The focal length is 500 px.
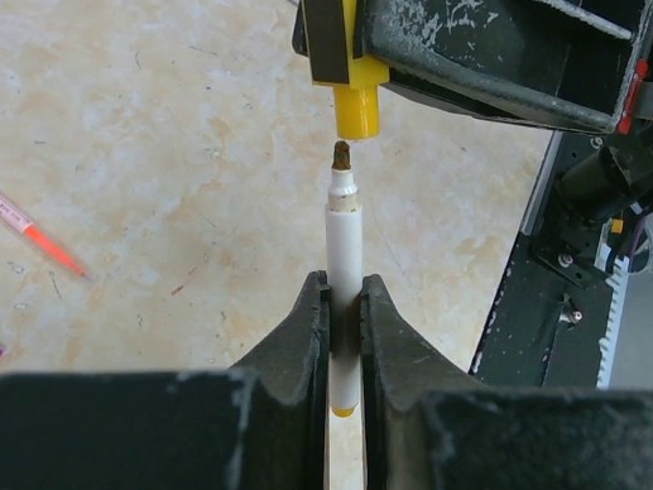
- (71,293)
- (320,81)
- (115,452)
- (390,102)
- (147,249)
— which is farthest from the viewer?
(390,102)

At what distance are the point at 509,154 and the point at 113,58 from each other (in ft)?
1.255

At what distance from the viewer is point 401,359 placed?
8.4 cm

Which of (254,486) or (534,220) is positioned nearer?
(254,486)

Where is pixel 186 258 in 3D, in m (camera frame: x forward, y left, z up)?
(0.352, 0.098, -0.009)

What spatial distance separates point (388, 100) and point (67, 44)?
276 mm

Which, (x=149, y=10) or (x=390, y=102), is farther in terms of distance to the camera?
(x=390, y=102)

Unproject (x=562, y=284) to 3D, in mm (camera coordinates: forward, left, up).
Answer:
(458, -223, -38)

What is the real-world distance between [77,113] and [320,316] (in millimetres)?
330

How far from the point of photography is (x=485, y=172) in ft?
1.585

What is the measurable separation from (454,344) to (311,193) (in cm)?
16.9

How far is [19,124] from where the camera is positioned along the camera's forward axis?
0.345 m

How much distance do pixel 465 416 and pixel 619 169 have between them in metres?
0.480

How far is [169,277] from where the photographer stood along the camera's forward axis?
0.344 metres

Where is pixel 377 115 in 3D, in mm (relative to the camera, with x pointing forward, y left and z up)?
(94, -10, 25)

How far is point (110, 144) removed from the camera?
36.2 cm

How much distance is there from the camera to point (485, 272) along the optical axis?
0.438m

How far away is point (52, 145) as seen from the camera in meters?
0.347

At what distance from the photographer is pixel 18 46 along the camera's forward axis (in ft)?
1.196

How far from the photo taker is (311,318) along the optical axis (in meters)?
0.106

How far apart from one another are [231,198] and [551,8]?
0.301 m

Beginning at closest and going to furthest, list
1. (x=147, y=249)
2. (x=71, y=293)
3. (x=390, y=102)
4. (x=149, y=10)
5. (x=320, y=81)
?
(x=320, y=81) → (x=71, y=293) → (x=147, y=249) → (x=149, y=10) → (x=390, y=102)

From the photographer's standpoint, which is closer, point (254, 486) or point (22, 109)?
point (254, 486)
